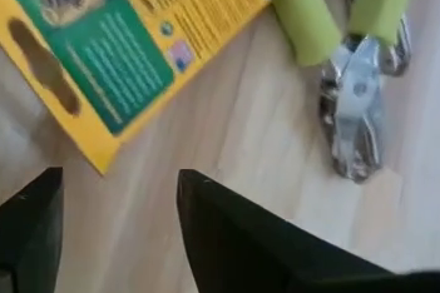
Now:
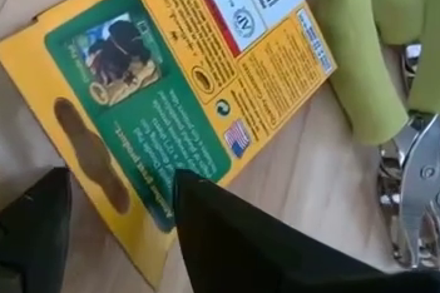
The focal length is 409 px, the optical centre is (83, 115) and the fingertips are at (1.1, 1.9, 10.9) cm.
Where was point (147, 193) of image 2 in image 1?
[97, 101]
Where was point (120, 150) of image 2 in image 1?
[72, 65]
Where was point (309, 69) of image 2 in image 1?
out of view
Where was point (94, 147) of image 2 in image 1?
[48, 62]
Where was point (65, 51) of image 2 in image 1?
out of view
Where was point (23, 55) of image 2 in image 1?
out of view
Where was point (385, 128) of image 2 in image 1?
[323, 49]
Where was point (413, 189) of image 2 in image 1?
[347, 105]
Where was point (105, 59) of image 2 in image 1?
out of view
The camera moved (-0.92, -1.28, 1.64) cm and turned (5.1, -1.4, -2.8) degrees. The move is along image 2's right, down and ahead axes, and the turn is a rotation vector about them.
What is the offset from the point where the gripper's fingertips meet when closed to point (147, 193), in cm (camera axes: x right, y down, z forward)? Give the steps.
Match in image 1: (97, 101)
Lens distortion: small
With the camera's turn undone = (97, 101) rotated by (-5.1, 1.4, 2.8) degrees = (107, 138)
Shift in y = 138 - 193 = -55 px
Pixels from centre = 138 - 115 = 23 px
Depth = (focal length × move down - pixels from centre × move ahead) / shift = (409 × (-1.28) - 23 × 1.64) / (-55) = (-523.52 - 37.72) / (-55) = -561.24 / (-55) = 10.2 cm
Right of the camera = (x - centre x) × depth / focal length = (147 - 83) × 10.2 / 409 = 1.6 cm
Down from the camera = (y - centre y) × depth / focal length = (193 - 115) × 10.2 / 409 = 1.9 cm
Offset = (right, down, depth) - fingertips = (1.6, 1.9, 10.2) - (1.1, 1.9, 10.9) = (0.5, 0.0, -0.7) cm
Between the fingers? yes
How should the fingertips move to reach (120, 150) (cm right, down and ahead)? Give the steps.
Match in image 1: (72, 65)
Lens distortion: small
With the camera's turn undone = (72, 65) rotated by (-5.1, 1.4, 2.8) degrees = (84, 101)
Shift in y = 101 - 150 = -49 px
Pixels from centre = 101 - 115 = -14 px
Depth = (focal length × move down - pixels from centre × move ahead) / shift = (409 × (-1.28) - (-14) × 1.64) / (-49) = (-523.52 - (-22.96)) / (-49) = -500.56 / (-49) = 10.2 cm
Right of the camera = (x - centre x) × depth / focal length = (120 - 83) × 10.2 / 409 = 0.9 cm
Down from the camera = (y - centre y) × depth / focal length = (150 - 115) × 10.2 / 409 = 0.9 cm
Offset = (right, down, depth) - fingertips = (0.9, 0.9, 10.2) - (1.1, 1.9, 10.9) = (-0.2, -1.0, -0.7) cm
Between the fingers? maybe
